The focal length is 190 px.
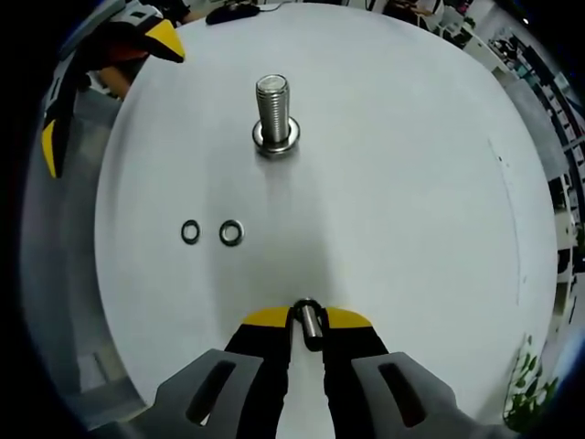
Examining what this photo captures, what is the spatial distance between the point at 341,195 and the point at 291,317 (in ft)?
0.309

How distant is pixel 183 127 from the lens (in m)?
0.148

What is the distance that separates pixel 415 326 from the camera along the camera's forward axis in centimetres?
13.0

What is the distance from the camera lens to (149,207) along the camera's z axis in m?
0.134

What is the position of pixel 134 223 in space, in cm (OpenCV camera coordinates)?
(-15.1, 0.0, 13.1)

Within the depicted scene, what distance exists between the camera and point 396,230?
0.142m

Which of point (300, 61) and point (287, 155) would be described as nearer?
point (287, 155)

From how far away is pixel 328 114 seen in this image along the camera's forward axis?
0.156 m

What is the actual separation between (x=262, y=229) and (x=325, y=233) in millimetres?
45

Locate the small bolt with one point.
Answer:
[310,323]

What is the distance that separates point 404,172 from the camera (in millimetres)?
151

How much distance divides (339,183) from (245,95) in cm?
12.7

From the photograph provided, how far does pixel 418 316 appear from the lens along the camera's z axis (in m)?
0.132

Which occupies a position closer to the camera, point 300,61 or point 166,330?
point 166,330

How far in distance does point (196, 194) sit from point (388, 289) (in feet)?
0.554

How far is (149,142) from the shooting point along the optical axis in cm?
14.4

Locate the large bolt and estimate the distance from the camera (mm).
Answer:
(274, 110), 97 mm

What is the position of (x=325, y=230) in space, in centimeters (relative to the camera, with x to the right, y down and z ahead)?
(1.9, 0.4, 13.9)

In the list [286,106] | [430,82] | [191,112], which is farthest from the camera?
[430,82]
